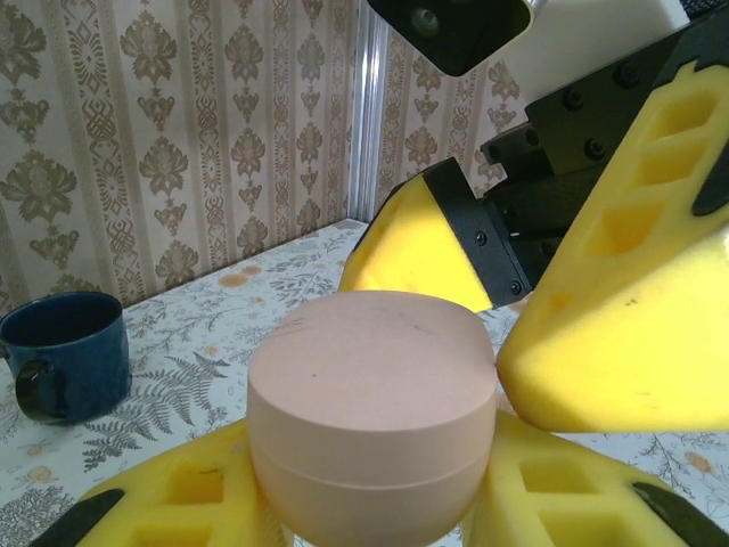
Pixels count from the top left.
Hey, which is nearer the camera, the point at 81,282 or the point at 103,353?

the point at 103,353

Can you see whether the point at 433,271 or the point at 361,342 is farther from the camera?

the point at 433,271

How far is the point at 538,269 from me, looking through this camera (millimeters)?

around 167 millimetres

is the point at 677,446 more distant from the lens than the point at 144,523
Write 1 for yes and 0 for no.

1

